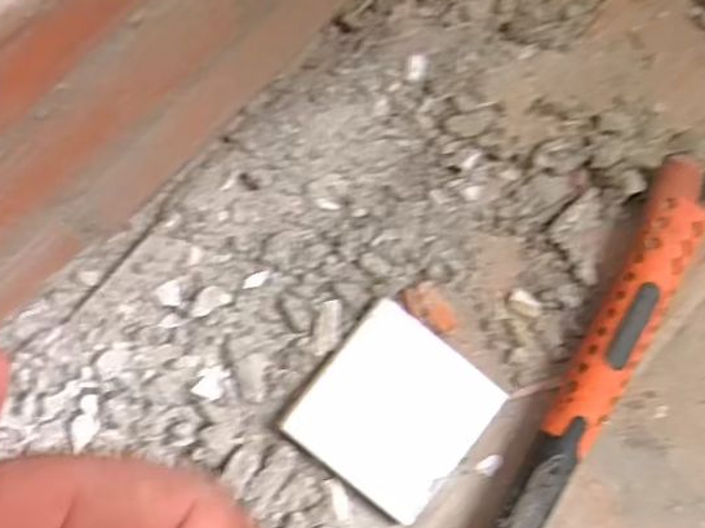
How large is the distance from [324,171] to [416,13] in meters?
0.101

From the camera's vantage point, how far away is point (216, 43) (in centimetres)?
34.1

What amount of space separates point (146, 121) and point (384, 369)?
6.51 inches

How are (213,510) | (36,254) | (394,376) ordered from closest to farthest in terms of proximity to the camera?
(213,510) → (36,254) → (394,376)

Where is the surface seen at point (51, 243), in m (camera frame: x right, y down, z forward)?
(-0.140, -0.009, 0.353)

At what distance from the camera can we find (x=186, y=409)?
0.381 metres

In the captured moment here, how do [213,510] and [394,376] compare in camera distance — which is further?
[394,376]

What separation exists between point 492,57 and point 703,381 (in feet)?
0.687

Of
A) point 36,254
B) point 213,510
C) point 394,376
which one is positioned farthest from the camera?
point 394,376

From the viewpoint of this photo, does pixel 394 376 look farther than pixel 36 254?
Yes

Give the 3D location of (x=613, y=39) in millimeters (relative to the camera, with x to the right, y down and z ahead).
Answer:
(145, -123, 435)

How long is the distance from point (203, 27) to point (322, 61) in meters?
0.111

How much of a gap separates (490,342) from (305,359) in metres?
0.099

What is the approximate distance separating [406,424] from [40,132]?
221 mm

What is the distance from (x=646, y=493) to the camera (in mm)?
397

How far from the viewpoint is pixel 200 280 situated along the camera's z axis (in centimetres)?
39.4

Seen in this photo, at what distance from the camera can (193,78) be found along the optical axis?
13.71 inches

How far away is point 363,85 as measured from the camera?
41.5 centimetres

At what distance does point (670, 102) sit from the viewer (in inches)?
16.98

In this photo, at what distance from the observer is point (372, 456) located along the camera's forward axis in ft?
1.246

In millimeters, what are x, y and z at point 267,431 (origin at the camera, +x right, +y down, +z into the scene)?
(-44, 88, 387)

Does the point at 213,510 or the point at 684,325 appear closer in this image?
the point at 213,510

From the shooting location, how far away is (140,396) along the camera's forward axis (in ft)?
1.244
